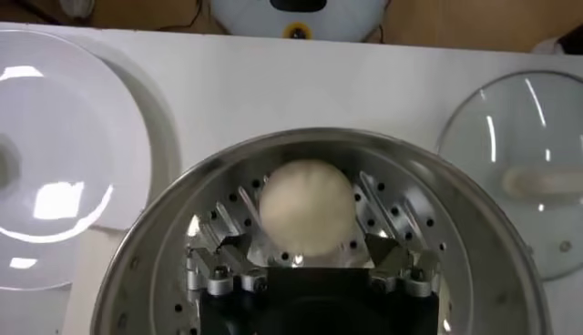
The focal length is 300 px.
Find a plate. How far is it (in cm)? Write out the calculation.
Pixel: (83, 183)
Edges: (75, 45), (75, 252)
Span in pixels = 252 - 45 = 207 px
Actual span ≈ 26.1 cm
Distance = focal length × actual span / span in pixels = 300 × 26.1 / 207 = 37.8 cm
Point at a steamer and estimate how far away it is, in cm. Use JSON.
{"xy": [163, 263], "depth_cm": 24.5}
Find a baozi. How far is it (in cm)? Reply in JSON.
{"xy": [307, 208], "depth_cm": 20.9}
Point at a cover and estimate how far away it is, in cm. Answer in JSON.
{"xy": [519, 172], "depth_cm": 37.8}
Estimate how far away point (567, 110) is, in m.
0.412
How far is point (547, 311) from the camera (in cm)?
19.8
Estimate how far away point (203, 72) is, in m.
0.398
